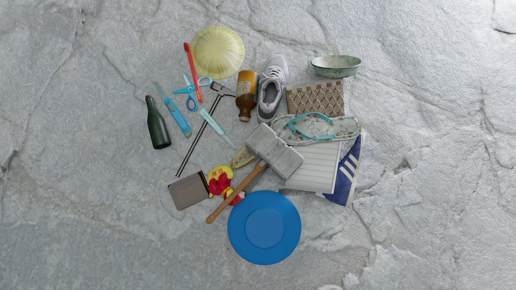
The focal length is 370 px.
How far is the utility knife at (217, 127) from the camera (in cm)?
116.1
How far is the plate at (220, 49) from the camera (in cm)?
120.0
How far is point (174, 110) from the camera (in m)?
1.178
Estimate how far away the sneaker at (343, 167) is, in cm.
111.9
